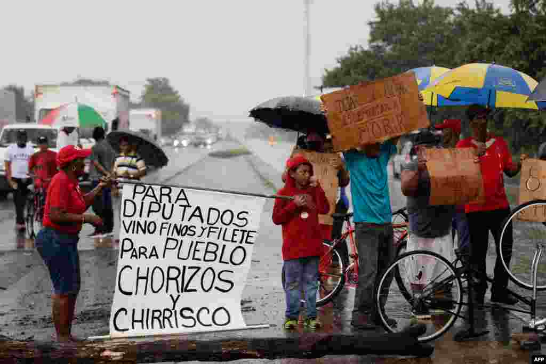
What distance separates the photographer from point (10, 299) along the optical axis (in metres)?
9.33

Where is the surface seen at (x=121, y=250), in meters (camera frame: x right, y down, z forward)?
(-1.17, 0.52, 6.48)

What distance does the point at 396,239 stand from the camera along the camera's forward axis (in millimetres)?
9195

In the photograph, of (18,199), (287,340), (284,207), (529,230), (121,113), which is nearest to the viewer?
(287,340)

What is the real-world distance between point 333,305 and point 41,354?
3.52 m

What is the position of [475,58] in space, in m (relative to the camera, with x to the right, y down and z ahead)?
(8.50, -5.19, 35.38)

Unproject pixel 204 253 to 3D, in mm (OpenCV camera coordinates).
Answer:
(-545, 572, 6707)

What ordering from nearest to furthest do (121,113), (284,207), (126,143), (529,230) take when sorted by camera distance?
(284,207), (529,230), (126,143), (121,113)

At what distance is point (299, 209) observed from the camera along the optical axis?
7.00 meters

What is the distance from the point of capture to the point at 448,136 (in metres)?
8.15

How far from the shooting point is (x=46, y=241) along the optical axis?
6.62 meters

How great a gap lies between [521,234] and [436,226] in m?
5.82

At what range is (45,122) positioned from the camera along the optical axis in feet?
72.6

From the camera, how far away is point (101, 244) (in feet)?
43.9

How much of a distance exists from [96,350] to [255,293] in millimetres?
3763

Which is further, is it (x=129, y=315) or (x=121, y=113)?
(x=121, y=113)

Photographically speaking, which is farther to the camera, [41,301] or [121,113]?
[121,113]

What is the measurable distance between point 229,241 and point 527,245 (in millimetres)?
4086

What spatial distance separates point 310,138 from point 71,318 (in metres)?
3.10

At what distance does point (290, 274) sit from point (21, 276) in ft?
16.1

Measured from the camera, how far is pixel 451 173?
6.94 m

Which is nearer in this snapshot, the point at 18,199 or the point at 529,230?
the point at 529,230

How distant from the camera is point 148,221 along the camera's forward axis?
655 centimetres
